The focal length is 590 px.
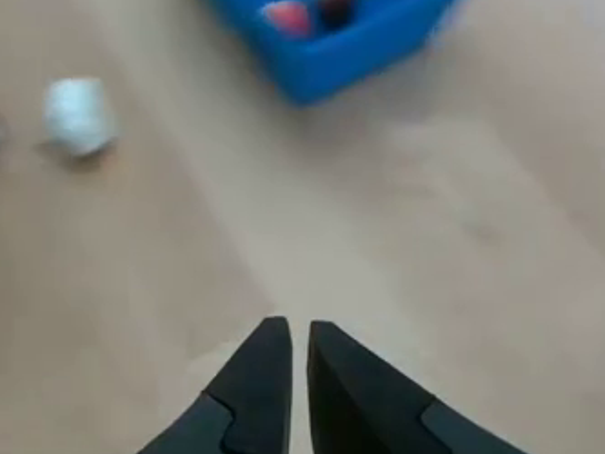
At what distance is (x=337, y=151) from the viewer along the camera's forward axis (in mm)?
298

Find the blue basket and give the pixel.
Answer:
[391, 2]

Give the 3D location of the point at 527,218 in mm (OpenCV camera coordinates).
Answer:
(105, -4, 288)

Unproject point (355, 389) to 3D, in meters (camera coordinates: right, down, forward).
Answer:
(0.007, 0.021, 0.078)

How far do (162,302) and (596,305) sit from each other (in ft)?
0.630

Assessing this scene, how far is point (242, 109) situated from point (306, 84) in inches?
1.58

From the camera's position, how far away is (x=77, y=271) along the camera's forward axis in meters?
0.263

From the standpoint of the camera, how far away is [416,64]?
32.5 cm

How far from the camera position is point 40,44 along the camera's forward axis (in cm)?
32.0

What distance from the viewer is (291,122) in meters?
0.305

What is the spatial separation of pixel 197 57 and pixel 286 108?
0.194 feet

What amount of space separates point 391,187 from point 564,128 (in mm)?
97

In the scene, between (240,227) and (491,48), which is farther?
(491,48)

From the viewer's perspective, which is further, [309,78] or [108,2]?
[108,2]

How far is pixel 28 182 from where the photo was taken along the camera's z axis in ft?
0.923

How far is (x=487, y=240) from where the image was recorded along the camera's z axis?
0.924ft

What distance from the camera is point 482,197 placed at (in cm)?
29.2
